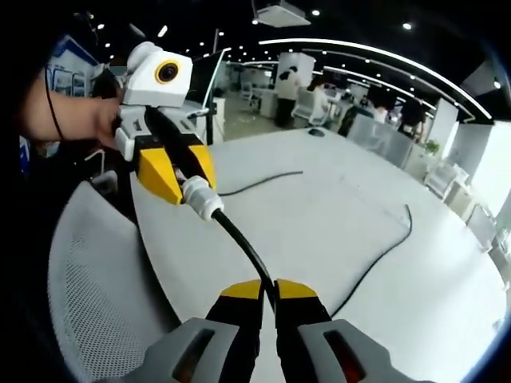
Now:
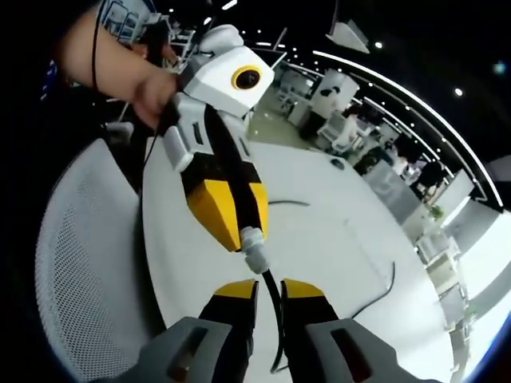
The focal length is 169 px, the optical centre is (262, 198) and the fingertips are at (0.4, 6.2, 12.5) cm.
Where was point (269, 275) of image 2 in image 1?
[227, 221]
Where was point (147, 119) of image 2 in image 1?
[108, 142]
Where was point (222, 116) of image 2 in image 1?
[162, 110]
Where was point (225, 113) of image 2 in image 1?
[164, 107]
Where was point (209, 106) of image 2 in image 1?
[148, 106]
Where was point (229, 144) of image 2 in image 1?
[167, 124]
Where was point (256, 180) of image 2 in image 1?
[197, 144]
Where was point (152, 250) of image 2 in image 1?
[156, 261]
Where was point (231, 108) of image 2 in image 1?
[167, 101]
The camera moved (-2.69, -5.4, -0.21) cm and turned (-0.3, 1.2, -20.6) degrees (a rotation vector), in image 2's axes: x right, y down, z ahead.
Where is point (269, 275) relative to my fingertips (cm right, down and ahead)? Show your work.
Same point in image 1: (227, 221)
Lens distortion: too large to triangulate
Depth: about 10.9 cm
Right of the camera: about 0.5 cm
Down from the camera: about 5.3 cm
From the fingertips = (right, down, depth) - fingertips = (0.5, 5.3, 10.9) - (0.4, 6.2, 12.5) = (0.1, -0.9, -1.6) cm
Between the fingers? yes
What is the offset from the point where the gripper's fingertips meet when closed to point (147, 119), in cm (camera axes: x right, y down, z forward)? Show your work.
Same point in image 1: (108, 142)
Lens distortion: too large to triangulate
Depth: about 13.7 cm
Right of the camera: about -12.6 cm
Down from the camera: about -8.6 cm
From the fingertips = (right, down, depth) - fingertips = (-12.6, -8.6, 13.7) - (0.4, 6.2, 12.5) = (-13.0, -14.8, 1.2) cm
Between the fingers? no
